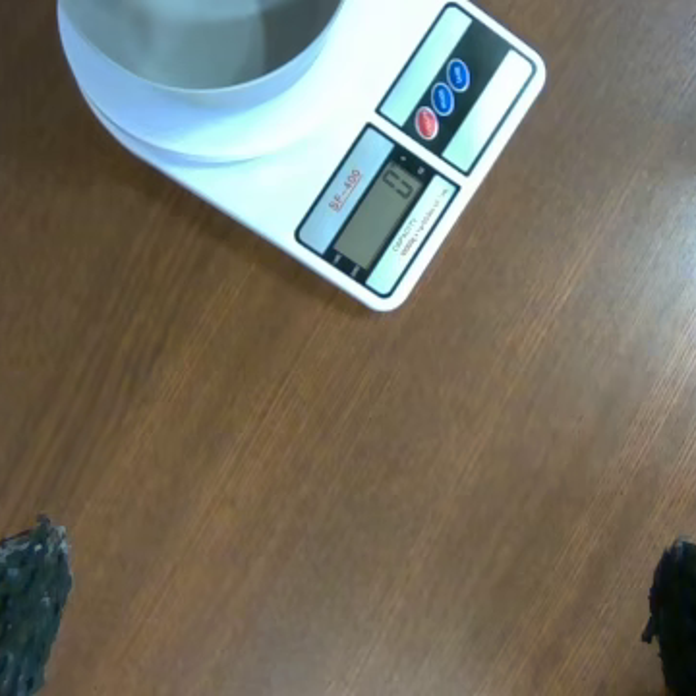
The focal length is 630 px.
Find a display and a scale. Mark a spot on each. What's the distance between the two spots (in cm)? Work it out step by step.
Display: at (397, 186), depth ≈ 30.8 cm
Scale: at (345, 165), depth ≈ 30.4 cm
Difference across the image ≈ 2.7 cm
Depth difference = 30.8 − 30.4 = 0.4 cm
Straight-line distance = √(difference across the image² + depth difference²) = √(2.7² + 0.4²) = 2.7 cm
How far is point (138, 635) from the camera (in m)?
0.314
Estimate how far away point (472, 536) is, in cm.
31.9
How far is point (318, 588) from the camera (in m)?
0.317
